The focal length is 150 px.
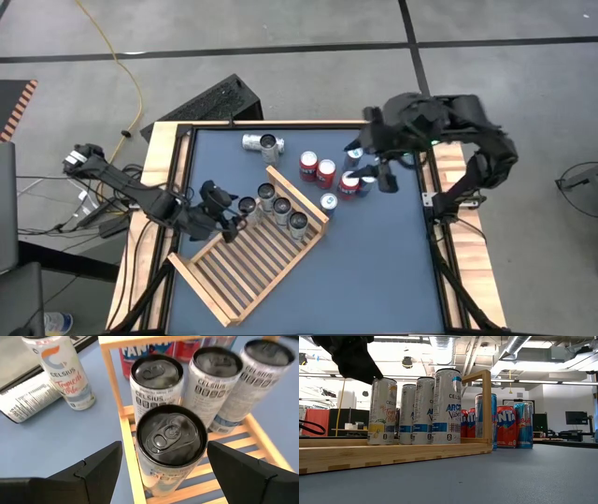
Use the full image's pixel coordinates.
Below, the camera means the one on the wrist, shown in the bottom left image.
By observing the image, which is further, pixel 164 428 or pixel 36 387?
pixel 36 387

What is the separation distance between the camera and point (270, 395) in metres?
0.344

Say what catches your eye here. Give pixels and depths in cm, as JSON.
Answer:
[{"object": "end can", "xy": [170, 445], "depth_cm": 10.3}]

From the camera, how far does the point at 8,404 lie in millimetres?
268

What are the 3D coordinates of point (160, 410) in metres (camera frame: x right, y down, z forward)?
(0.007, -0.009, 0.117)

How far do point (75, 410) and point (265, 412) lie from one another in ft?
1.309

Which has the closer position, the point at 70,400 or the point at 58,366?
the point at 58,366

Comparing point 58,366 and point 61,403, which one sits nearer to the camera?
point 58,366

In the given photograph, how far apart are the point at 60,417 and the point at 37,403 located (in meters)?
0.049

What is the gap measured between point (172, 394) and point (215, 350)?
0.076m

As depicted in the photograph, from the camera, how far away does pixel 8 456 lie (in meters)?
0.261

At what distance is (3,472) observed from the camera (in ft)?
0.799

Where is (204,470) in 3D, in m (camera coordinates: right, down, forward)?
(0.086, 0.079, 0.242)

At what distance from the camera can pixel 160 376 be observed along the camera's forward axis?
0.152m

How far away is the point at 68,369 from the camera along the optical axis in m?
0.242

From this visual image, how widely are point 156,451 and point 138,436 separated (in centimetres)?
1.7

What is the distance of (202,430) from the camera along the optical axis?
4.23 inches

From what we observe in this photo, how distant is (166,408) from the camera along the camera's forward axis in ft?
0.385
